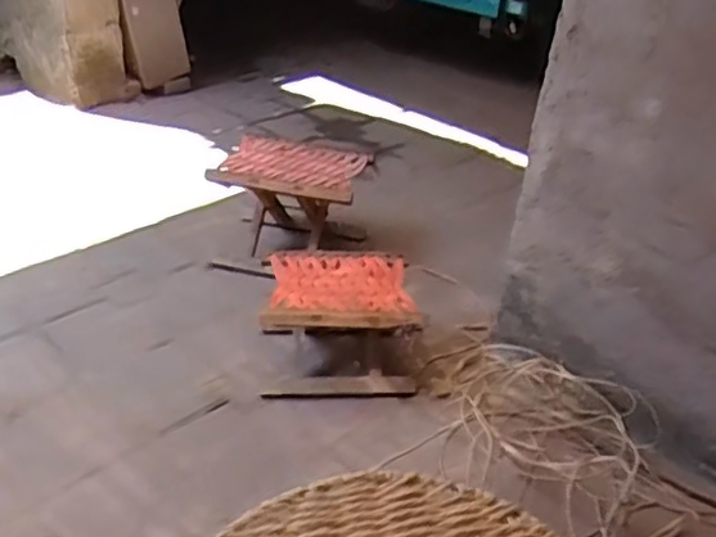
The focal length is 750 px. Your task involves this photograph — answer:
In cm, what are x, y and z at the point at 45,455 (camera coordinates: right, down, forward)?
(-51.7, 31.0, 124.8)

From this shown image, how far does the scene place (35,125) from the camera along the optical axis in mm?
2435

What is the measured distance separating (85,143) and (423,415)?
1542mm

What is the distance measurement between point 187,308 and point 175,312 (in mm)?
26

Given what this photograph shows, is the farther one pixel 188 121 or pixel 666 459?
pixel 188 121

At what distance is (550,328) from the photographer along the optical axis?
145.3cm

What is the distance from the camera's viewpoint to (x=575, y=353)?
56.24 inches

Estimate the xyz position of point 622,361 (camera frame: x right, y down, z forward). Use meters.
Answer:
(0.477, 0.168, 1.358)

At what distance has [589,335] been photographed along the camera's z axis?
4.572 feet

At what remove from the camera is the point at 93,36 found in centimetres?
250.6

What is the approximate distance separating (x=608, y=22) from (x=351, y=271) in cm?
62.0

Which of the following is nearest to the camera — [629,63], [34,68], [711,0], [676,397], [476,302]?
[711,0]

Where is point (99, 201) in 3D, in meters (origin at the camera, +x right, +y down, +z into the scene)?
(-0.708, -0.185, 2.067)

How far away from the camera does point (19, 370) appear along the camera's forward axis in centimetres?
143.2

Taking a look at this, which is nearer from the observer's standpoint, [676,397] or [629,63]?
[629,63]

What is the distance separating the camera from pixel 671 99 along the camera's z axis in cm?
111.5

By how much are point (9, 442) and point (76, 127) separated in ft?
4.756

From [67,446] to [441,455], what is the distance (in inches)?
25.06

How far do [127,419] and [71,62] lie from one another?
162.4 centimetres

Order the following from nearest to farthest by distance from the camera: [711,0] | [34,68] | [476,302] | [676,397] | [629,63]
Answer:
1. [711,0]
2. [629,63]
3. [676,397]
4. [476,302]
5. [34,68]

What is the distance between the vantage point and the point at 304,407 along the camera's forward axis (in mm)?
1350

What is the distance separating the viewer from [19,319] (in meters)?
1.492
